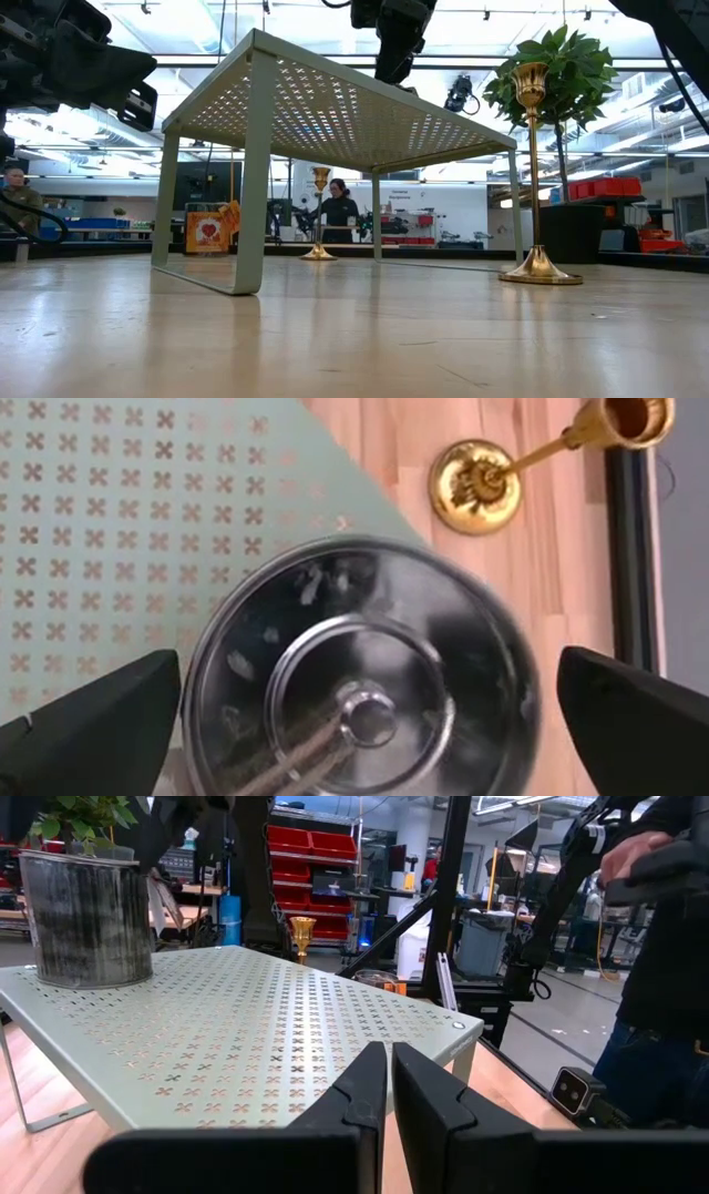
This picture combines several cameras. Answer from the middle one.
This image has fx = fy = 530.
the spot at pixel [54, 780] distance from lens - 6.4 centimeters.
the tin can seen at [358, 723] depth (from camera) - 10.3 centimeters.
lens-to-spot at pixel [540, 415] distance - 38.6 centimeters.
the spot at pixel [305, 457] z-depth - 20.4 centimeters.
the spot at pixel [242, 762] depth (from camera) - 10.0 centimeters.
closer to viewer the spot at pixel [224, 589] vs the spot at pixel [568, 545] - The spot at pixel [224, 589].
